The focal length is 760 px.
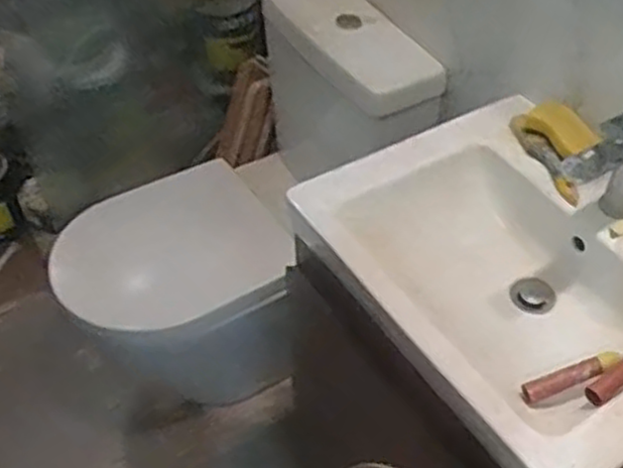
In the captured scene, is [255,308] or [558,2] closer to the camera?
[558,2]

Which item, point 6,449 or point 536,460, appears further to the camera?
point 6,449

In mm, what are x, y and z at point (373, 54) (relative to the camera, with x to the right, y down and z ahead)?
(118, -331, 1439)

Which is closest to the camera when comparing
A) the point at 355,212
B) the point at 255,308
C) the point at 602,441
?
the point at 602,441

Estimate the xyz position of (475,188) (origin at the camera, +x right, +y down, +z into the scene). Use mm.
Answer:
(239, -67, 1096)

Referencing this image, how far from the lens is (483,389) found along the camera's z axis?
0.842m

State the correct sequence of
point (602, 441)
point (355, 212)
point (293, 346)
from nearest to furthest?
point (602, 441)
point (355, 212)
point (293, 346)

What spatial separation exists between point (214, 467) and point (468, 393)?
43.65 inches

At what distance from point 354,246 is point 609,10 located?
550 millimetres

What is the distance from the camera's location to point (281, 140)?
6.064 feet

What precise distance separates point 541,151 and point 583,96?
21.2cm

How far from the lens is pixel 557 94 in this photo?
1.219 meters

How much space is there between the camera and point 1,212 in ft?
7.936

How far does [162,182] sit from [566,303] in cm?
103.8

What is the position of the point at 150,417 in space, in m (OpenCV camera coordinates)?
(-0.370, 0.424, 1.778)

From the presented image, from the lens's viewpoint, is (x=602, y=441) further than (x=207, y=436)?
No

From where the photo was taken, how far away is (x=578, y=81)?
122.0cm

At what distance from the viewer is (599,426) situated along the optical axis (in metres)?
0.771

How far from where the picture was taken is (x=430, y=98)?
1384mm

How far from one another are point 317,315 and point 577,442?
94.1 cm

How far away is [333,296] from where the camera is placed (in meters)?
1.648

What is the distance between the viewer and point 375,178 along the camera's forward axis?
1.098 m

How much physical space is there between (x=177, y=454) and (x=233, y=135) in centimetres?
75.4
